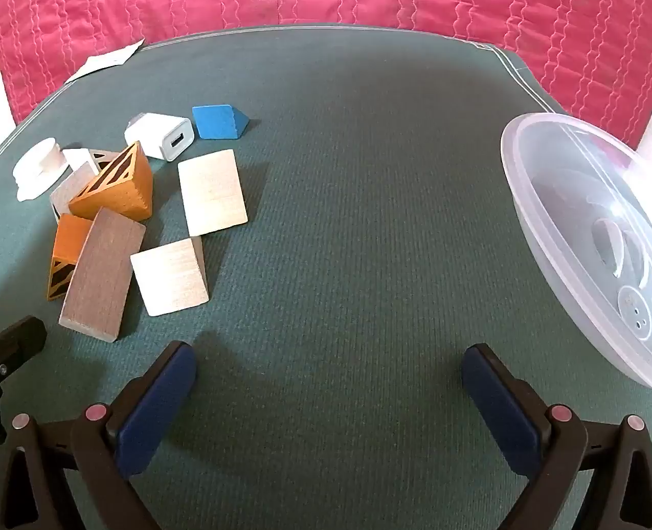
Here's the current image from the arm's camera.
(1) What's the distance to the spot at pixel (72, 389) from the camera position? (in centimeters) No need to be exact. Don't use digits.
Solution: Ten centimetres
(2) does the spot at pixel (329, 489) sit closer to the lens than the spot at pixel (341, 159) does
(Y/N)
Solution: Y
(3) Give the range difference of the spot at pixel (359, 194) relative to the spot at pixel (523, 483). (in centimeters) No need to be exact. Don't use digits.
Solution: Eight centimetres
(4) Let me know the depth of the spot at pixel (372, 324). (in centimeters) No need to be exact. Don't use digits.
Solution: Twelve centimetres
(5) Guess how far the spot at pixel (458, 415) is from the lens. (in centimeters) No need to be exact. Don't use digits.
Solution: Ten centimetres
